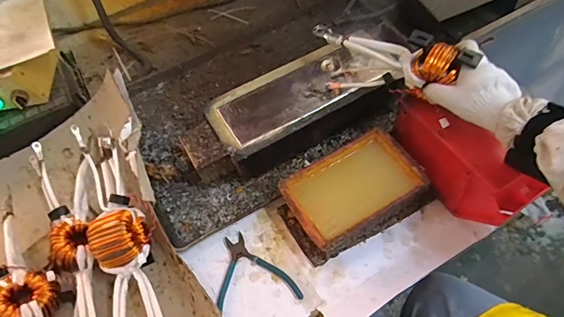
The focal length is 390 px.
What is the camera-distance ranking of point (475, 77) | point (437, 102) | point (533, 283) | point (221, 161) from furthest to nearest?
point (533, 283), point (221, 161), point (437, 102), point (475, 77)

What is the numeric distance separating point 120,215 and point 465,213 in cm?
52.9

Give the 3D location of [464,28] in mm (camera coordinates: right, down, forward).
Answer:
(447, -316, 916)

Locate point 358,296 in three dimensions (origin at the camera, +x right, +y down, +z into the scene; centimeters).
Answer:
(11.3, 20.1, 54.3)

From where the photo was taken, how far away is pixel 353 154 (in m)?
0.623

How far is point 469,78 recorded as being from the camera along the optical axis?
19.48 inches

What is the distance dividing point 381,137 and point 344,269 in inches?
8.72

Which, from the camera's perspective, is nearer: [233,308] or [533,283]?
[233,308]

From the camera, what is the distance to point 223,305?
0.574 meters

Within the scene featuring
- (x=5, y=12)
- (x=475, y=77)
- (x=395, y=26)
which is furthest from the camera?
(x=395, y=26)

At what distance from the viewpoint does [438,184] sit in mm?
613

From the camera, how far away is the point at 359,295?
0.545 meters

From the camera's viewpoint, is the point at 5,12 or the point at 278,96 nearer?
the point at 278,96

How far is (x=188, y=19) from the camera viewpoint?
98.9 cm

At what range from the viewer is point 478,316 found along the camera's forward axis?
57.2 cm

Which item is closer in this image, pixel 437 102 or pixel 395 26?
pixel 437 102

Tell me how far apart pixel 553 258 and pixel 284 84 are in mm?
1324

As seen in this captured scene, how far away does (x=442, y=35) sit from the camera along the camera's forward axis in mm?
859

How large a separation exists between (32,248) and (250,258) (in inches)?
15.06

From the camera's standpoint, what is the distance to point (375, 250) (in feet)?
1.930

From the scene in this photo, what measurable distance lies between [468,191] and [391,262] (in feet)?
0.514

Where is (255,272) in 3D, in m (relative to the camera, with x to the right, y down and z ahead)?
(-0.039, 0.178, 0.595)

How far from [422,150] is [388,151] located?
0.054 meters
